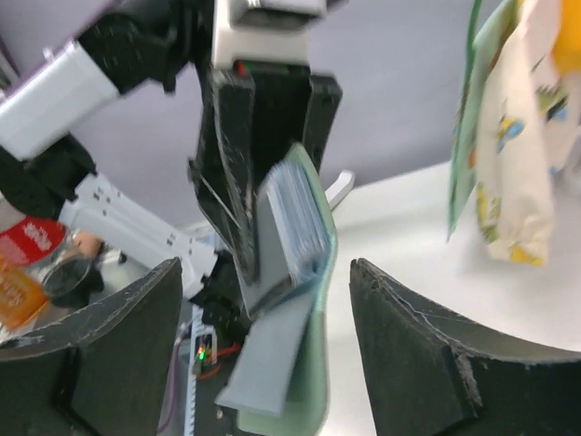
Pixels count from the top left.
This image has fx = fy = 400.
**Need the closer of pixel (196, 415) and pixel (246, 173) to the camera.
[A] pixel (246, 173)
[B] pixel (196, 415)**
[A]

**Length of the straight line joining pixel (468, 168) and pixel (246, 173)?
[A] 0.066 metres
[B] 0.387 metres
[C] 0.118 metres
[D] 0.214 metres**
[B]

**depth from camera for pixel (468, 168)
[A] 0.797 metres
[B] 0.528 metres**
[B]

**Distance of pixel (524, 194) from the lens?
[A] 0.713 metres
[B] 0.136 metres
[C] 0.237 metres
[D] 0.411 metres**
[D]

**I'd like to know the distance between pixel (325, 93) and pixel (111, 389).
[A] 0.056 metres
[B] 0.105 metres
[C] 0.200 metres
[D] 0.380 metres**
[C]

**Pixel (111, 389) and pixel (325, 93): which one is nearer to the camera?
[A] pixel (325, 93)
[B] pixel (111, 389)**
[B]

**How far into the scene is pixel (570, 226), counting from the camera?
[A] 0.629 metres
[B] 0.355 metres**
[A]

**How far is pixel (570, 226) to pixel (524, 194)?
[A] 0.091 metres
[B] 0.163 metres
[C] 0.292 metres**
[C]

